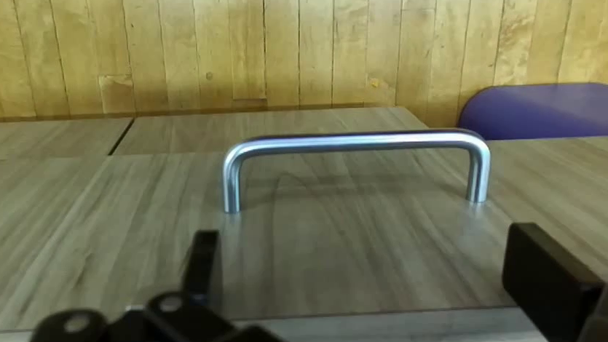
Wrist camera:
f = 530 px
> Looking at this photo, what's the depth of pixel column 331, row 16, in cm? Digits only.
86.9
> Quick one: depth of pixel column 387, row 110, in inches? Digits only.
35.2
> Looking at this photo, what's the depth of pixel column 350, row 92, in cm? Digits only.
91.7
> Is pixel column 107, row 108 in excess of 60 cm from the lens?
yes
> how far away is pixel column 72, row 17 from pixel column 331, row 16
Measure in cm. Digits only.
40.9
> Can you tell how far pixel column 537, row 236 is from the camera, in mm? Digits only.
153
